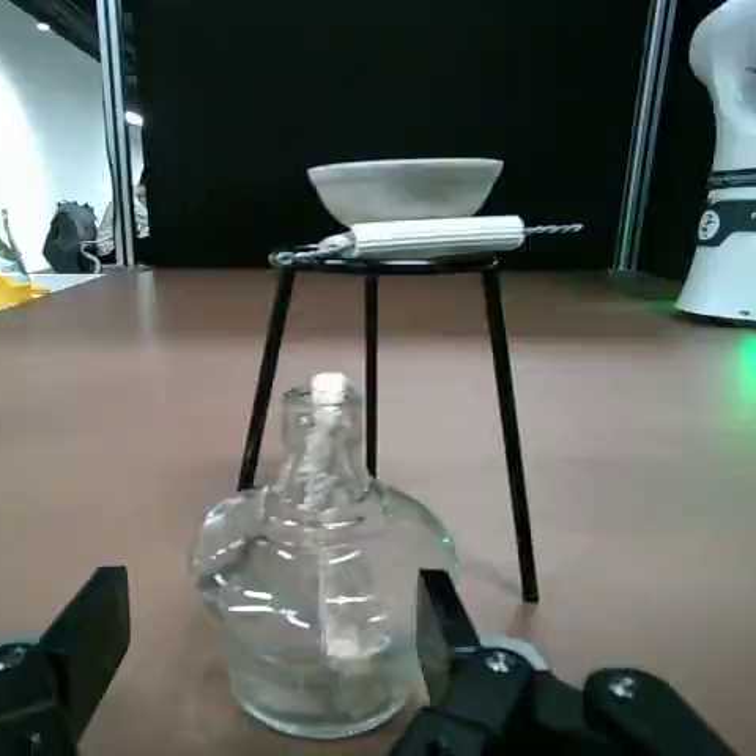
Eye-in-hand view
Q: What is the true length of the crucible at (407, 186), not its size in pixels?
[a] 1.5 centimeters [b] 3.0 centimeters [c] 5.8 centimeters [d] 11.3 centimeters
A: [c]
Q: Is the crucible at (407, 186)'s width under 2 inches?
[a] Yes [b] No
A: [a]
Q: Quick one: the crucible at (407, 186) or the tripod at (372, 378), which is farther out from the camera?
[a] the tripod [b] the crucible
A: [a]
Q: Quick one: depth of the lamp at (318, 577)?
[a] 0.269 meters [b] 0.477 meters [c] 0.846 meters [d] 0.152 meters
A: [d]
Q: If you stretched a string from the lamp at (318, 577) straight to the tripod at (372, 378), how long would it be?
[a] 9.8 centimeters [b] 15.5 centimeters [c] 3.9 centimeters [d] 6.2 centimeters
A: [b]
